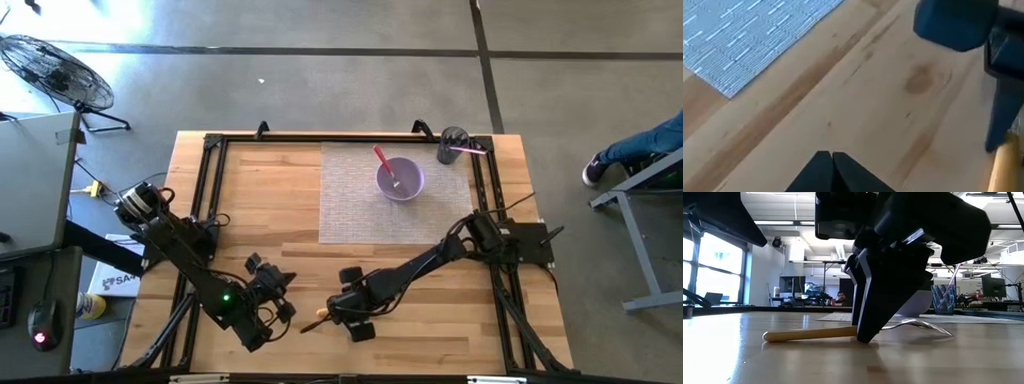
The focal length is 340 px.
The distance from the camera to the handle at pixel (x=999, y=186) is twenty-four centimetres.
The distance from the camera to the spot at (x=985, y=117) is twenty-eight centimetres.
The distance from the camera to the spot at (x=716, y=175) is twenty-two centimetres.
